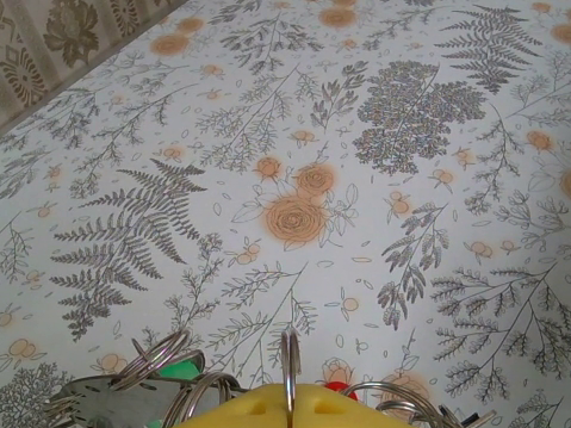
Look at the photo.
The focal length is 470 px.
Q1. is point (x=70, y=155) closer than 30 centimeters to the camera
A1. no

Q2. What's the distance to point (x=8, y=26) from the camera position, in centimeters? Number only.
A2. 41.7

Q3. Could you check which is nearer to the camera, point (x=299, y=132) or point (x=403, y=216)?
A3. point (x=403, y=216)

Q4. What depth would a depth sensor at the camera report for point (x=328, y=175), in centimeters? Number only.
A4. 36.2

